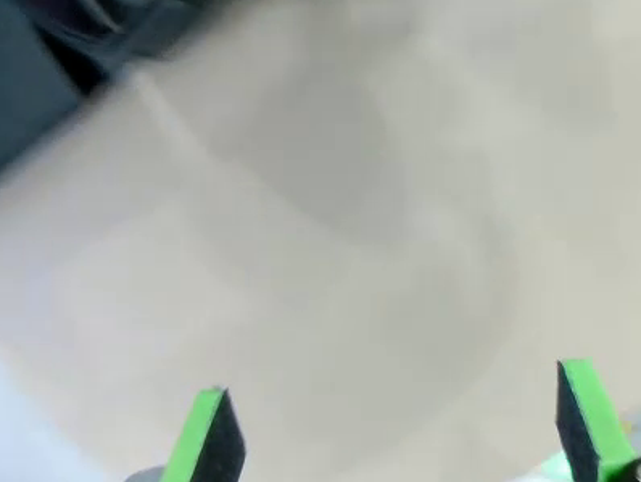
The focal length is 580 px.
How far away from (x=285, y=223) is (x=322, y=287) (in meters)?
0.046

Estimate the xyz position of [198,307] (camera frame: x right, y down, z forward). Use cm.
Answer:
(-7.7, 4.1, 36.2)

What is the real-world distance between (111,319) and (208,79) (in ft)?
0.556

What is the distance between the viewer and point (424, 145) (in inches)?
12.52

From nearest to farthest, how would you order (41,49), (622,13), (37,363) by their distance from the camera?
(41,49) < (622,13) < (37,363)

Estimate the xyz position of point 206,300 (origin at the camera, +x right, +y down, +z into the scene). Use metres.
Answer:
(-0.071, 0.037, 0.360)

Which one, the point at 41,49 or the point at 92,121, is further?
the point at 92,121

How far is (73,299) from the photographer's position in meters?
0.366

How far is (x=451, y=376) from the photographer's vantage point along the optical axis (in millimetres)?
370

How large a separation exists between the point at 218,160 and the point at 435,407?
0.702ft

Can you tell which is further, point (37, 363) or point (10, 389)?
point (10, 389)

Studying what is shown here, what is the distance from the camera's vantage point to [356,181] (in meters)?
0.327

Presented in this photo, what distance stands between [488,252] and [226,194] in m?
0.158

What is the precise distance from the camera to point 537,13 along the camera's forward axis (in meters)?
0.287

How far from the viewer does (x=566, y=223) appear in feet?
1.078

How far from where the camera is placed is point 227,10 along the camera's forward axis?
0.979 ft

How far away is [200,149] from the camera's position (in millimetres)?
326

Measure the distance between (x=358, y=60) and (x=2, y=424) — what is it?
1.809 m

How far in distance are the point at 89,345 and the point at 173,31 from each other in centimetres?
27.6

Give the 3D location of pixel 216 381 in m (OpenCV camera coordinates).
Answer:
(-0.071, 0.093, 0.381)

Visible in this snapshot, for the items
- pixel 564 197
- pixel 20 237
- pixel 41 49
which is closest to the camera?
pixel 41 49

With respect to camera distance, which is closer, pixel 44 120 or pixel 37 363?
pixel 44 120

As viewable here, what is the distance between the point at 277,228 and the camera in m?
0.340
